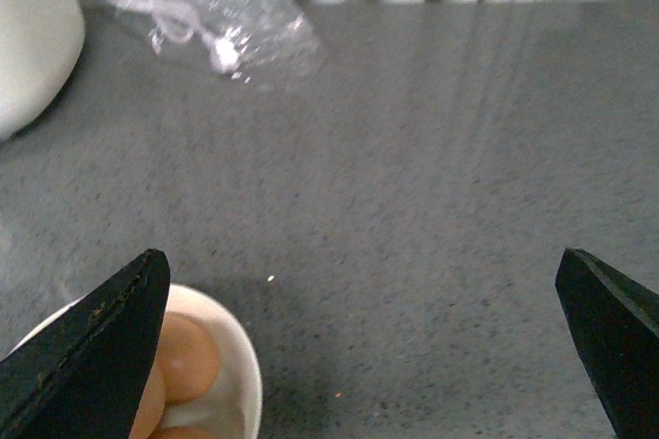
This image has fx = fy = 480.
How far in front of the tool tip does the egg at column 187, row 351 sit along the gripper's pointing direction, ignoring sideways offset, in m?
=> Around 0.072 m to go.
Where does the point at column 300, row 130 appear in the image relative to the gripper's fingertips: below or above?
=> The point at column 300, row 130 appears above the gripper's fingertips in the image.
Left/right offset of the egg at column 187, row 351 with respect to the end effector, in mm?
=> Approximately 67 mm left.
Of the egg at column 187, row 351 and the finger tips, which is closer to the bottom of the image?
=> The egg at column 187, row 351 is nearer the bottom of the image than the finger tips.
